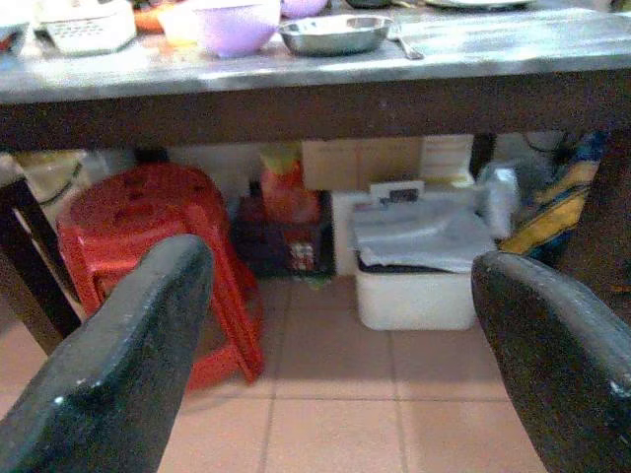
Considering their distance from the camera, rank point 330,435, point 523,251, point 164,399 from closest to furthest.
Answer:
1. point 164,399
2. point 330,435
3. point 523,251

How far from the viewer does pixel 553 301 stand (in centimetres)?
7.4

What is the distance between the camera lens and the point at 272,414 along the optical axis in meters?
0.900

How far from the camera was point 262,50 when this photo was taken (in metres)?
0.544

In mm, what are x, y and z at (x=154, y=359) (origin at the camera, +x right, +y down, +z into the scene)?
(-28, 21, 67)

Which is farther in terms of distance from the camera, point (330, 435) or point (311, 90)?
point (330, 435)

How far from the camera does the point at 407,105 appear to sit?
46.5 centimetres

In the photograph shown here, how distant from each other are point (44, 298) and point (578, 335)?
92.1cm

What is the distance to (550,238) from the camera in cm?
96.9

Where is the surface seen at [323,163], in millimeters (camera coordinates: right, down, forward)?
(15, -187, 1031)

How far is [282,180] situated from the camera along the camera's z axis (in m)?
1.115

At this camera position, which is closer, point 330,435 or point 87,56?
point 87,56

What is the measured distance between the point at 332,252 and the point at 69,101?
2.835 feet

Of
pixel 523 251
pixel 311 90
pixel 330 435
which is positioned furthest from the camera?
pixel 523 251

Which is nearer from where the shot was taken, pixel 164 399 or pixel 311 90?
pixel 164 399

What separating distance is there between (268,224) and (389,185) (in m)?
0.372

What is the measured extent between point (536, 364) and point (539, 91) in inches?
18.21

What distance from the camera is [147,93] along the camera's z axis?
18.13 inches

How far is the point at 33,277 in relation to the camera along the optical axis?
0.751 m

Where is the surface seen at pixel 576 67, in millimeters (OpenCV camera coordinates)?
(275, -180, 424)

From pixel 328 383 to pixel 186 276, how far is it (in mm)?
937

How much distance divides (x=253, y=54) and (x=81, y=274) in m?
0.496

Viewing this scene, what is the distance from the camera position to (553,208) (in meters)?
0.933
